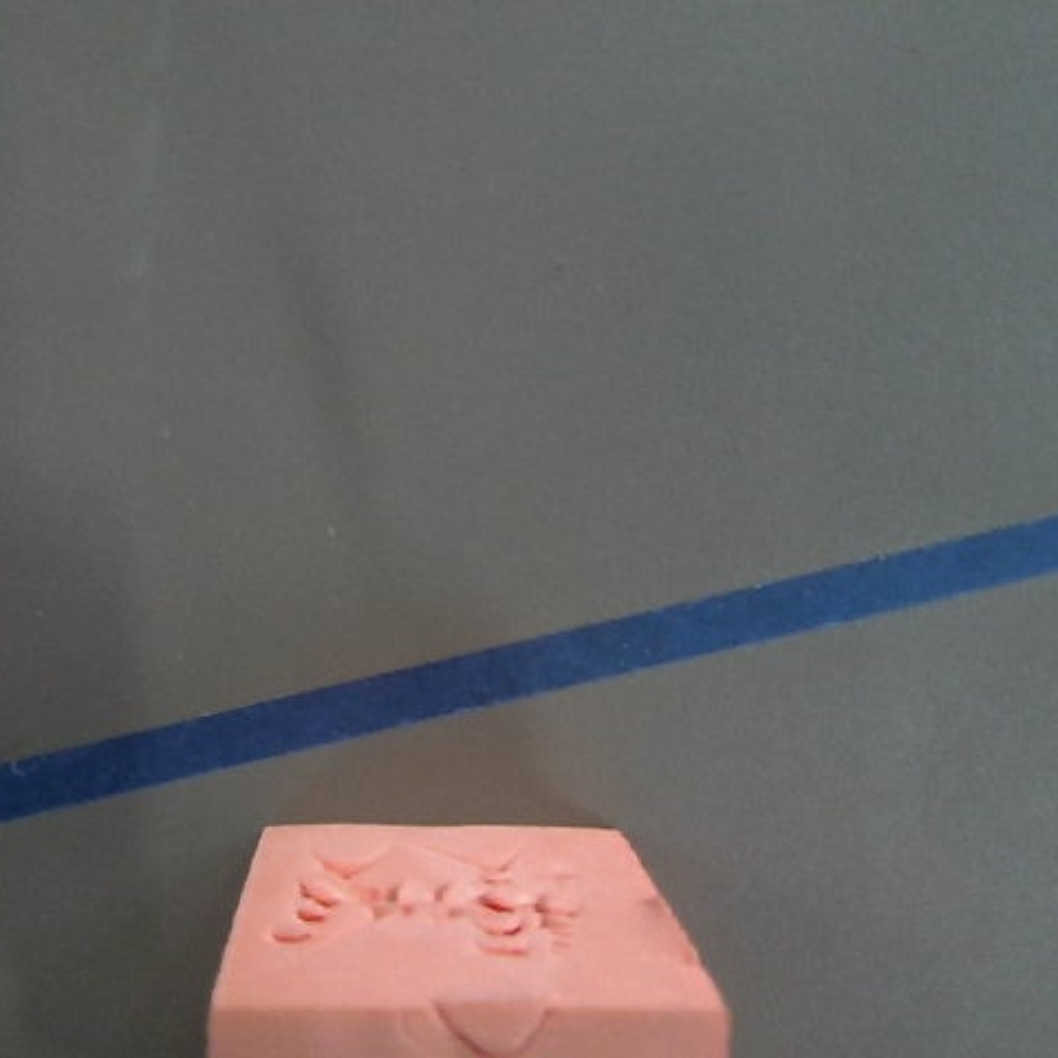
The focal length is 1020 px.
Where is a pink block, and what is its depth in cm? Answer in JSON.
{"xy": [382, 942], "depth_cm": 13.2}
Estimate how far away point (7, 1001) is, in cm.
17.3
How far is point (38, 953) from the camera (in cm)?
17.3
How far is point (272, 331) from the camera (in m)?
0.17
